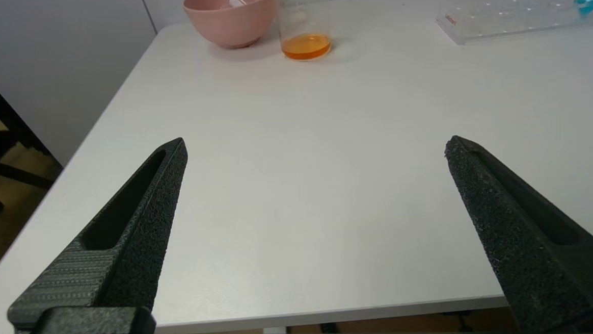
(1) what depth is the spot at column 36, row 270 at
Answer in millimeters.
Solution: 271mm.
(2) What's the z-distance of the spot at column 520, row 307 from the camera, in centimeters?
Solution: It's about 8.1cm away.
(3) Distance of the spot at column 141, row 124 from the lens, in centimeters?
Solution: Its depth is about 40.7cm.
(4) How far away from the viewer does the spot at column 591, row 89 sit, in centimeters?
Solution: Close to 34.6cm.
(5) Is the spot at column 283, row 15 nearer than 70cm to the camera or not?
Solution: yes
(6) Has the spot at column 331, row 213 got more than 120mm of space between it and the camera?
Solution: yes
